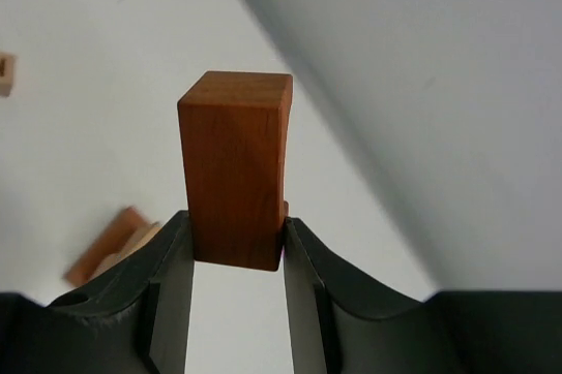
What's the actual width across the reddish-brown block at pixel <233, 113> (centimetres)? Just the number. 2.9
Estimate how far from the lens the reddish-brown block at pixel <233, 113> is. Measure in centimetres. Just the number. 11.0
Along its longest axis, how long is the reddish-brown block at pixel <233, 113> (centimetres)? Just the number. 6.3
